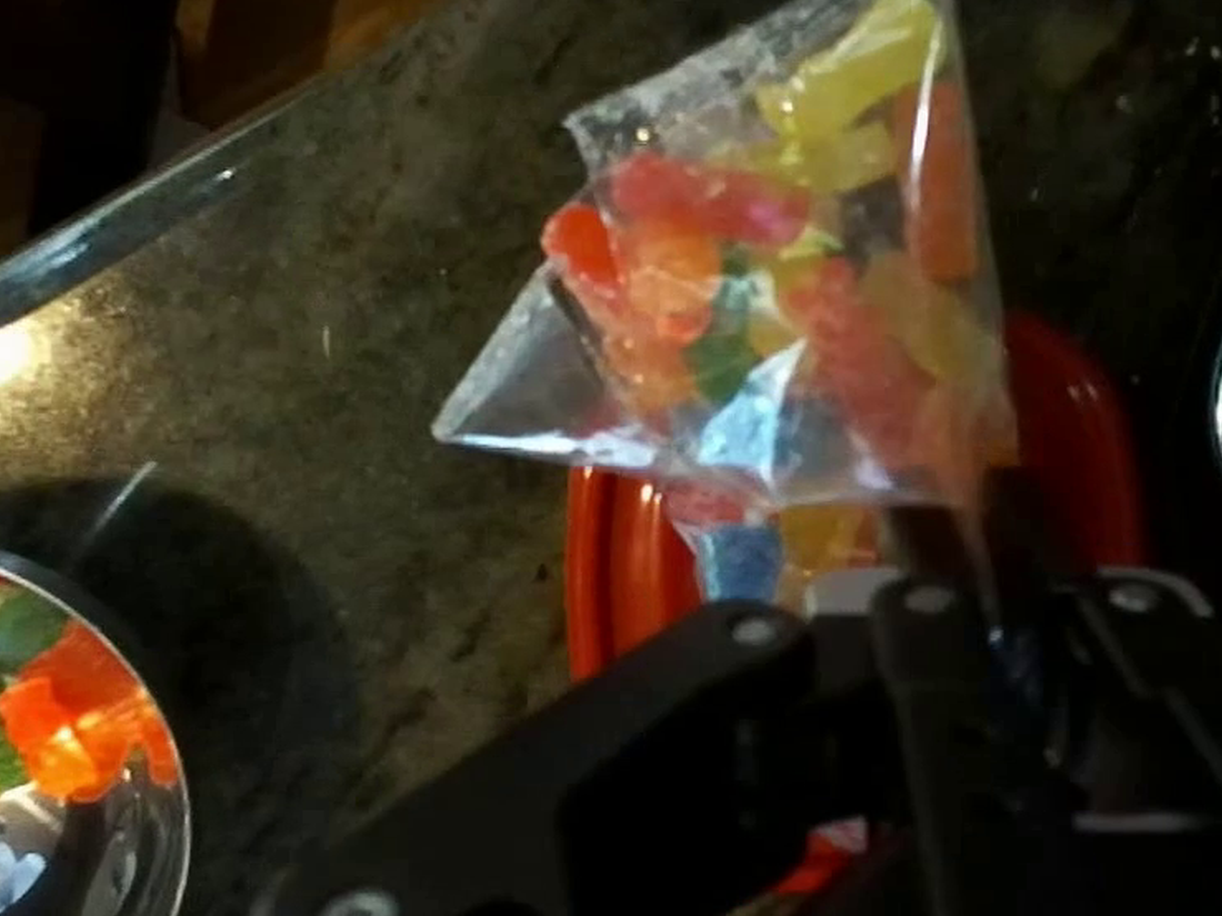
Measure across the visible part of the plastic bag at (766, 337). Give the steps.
Physical span ~ 7.5 cm
Endpoints: (640, 83), (869, 542)
Span in the image = sqrt((869 - 640)**2 + (542 - 83)**2) = 513 px
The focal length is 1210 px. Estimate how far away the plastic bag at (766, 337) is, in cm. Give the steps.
Distance = focal length * physical span / span in the image = 1210 * 7.5 / 513 = 17.7 cm
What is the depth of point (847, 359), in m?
0.165
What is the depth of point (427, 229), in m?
0.302
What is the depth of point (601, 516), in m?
0.307
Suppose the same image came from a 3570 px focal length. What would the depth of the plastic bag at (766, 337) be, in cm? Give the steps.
Distance = focal length * physical span / span in the image = 3570 * 7.5 / 513 = 52.2 cm
